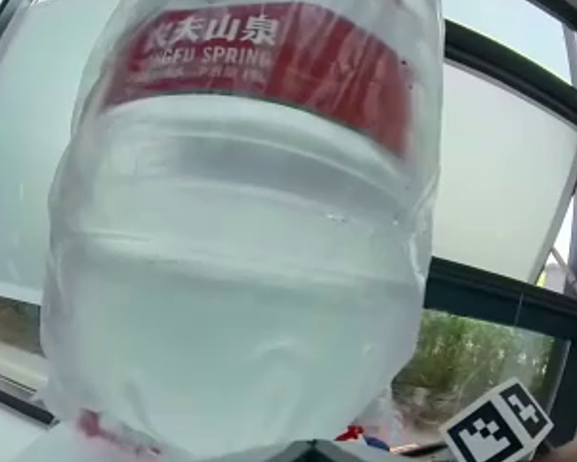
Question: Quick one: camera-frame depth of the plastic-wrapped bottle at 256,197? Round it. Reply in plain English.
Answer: The distance between the lens and the plastic-wrapped bottle at 256,197 is 0.11 m.

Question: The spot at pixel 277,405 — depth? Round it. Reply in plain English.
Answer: The camera sees the spot at pixel 277,405 at a depth of 0.12 m.

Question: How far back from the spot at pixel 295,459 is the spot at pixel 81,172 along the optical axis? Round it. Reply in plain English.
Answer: The depth gap between the spot at pixel 295,459 and the farther spot at pixel 81,172 is 0.05 m.

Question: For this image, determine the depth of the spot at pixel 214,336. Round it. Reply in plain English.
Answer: The picture puts the spot at pixel 214,336 at a depth of 0.11 m.

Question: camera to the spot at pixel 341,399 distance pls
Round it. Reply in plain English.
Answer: The spot at pixel 341,399 has a depth from the camera of 0.13 m.

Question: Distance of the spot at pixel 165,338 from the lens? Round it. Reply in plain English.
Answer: Relative to the camera, the spot at pixel 165,338 sits at a depth of 0.11 m.

